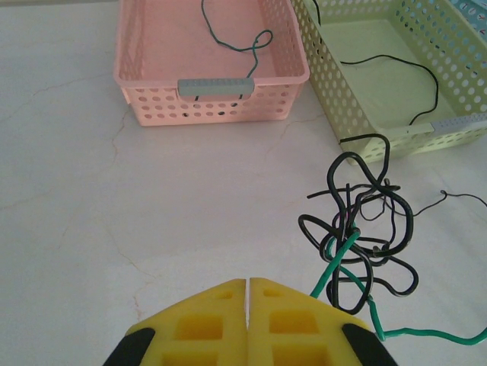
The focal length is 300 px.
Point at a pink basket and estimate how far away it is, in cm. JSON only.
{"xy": [168, 51], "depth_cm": 43.6}
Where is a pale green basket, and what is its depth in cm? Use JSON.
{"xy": [376, 95], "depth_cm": 43.0}
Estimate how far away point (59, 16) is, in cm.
45.8
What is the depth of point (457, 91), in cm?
41.9
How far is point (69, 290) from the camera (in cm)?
28.4
